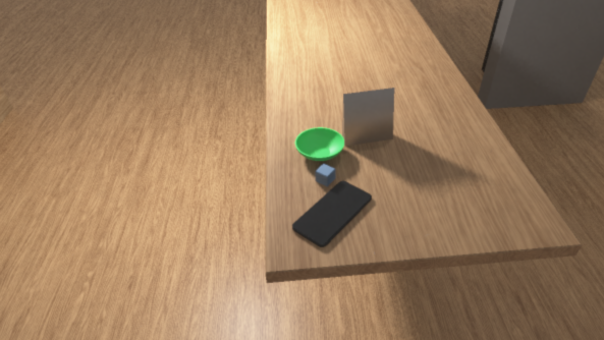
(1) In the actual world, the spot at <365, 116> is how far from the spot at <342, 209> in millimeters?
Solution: 227 mm
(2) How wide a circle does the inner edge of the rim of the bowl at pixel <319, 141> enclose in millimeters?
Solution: 96 mm
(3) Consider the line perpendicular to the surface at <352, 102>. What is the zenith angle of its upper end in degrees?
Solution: 77 deg
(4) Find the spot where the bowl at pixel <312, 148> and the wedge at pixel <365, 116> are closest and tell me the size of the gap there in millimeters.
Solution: 9 mm
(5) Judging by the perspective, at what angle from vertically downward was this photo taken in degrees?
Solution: 49 deg
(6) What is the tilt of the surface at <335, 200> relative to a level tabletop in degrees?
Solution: 0 deg
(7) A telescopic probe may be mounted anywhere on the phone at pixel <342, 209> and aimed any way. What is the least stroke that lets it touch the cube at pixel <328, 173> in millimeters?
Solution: 13 mm
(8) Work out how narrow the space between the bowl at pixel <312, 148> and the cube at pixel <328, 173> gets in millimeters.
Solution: 15 mm
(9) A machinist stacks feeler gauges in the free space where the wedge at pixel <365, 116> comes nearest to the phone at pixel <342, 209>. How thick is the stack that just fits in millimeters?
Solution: 116 mm
